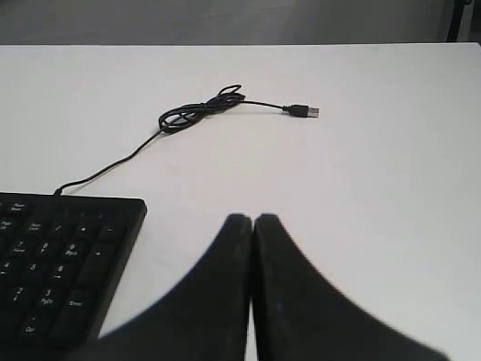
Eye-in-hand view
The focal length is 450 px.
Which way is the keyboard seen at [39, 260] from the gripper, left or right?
left

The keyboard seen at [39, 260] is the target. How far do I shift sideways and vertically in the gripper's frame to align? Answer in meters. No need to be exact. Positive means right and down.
(-0.13, 0.10)

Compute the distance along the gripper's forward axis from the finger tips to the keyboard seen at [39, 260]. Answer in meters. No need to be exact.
0.15

